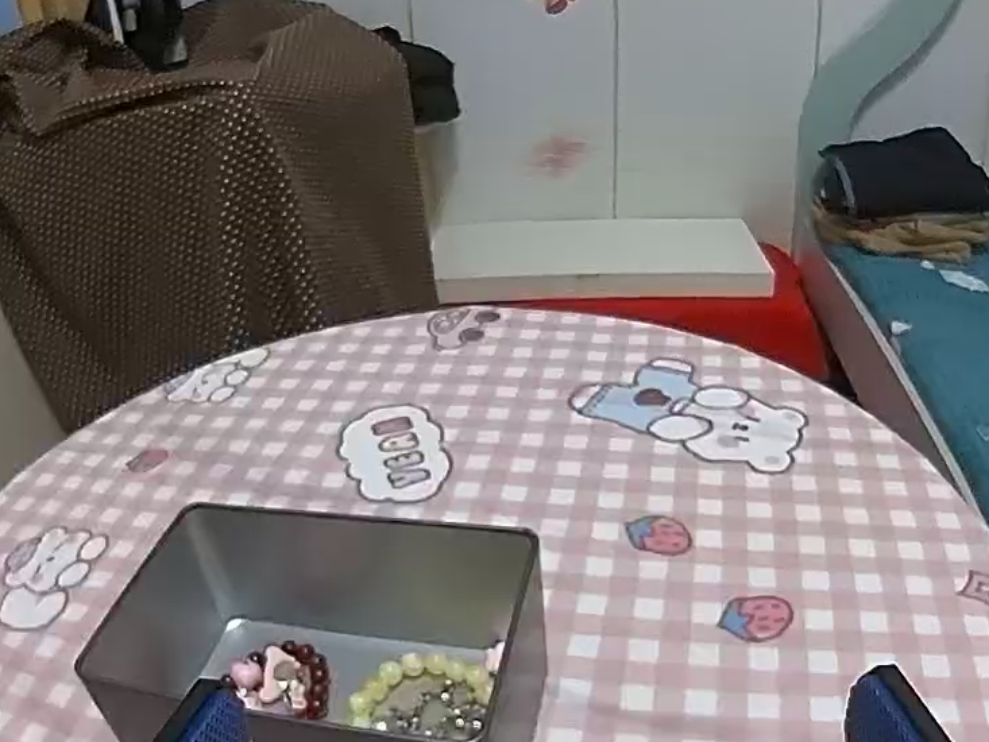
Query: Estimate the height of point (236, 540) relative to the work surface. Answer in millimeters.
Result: Measured up from the work surface, point (236, 540) is at 52 millimeters.
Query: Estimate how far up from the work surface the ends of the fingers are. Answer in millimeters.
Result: The tool tip's height over the work surface is 151 millimeters.
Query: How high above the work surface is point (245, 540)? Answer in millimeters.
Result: Point (245, 540) is 52 millimeters above the work surface.
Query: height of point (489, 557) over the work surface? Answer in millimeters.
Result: Measured up from the work surface, point (489, 557) is at 55 millimeters.
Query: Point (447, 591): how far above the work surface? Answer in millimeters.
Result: Point (447, 591) is 36 millimeters above the work surface.
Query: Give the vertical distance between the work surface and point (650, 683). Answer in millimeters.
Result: Measured up from the work surface, point (650, 683) is at 0 millimeters.
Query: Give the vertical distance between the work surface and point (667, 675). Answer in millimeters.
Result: Relative to the work surface, the height of point (667, 675) is 0 millimeters.
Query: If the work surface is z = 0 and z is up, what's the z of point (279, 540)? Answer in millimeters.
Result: Relative to the work surface, the height of point (279, 540) is 54 millimeters.
